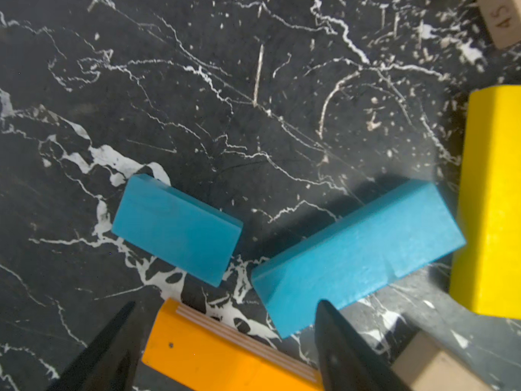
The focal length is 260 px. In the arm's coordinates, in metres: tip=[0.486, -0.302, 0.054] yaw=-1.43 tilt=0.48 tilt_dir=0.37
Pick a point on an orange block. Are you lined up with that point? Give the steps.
Orange block: at (218, 361)
Spot straight below the gripper: (239, 272)
Offset right in the picture ≈ -0.009 m
Offset up in the picture ≈ -0.035 m
Picture right, in the arm's axes = (cos(yaw), sin(yaw)) = (cos(-1.43), sin(-1.43)) = (0.140, -0.990)
Picture up, in the arm's axes = (-sin(yaw), cos(yaw)) = (0.990, 0.140)
Move = offset right * picture right + offset up * picture up = -0.009 * (0.140, -0.990) + (-0.035) * (0.990, 0.140) = (-0.036, 0.004) m
New position = tip + move = (0.486, -0.302) + (-0.036, 0.004) = (0.450, -0.298) m
Length of the move = sqrt((-0.036)^2 + 0.004^2) = 0.036 m
Lined up (within 0.02 m)? 0.036 >= 0.02, so no
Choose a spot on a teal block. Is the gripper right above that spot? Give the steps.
Teal block: at (162, 220)
Spot straight below the gripper: (239, 272)
Offset right in the picture ≈ -0.037 m
Offset up in the picture ≈ 0.027 m
Picture right, in the arm's axes = (cos(yaw), sin(yaw)) = (cos(-1.43), sin(-1.43)) = (0.140, -0.990)
Picture up, in the arm's axes = (-sin(yaw), cos(yaw)) = (0.990, 0.140)
Move = offset right * picture right + offset up * picture up = -0.037 * (0.140, -0.990) + 0.027 * (0.990, 0.140) = (0.022, 0.040) m
New position = tip + move = (0.486, -0.302) + (0.022, 0.040) = (0.508, -0.262) m
Length of the move = sqrt(0.022^2 + 0.040^2) = 0.046 m
Lined up (within 0.02 m)? 0.046 >= 0.02, so no
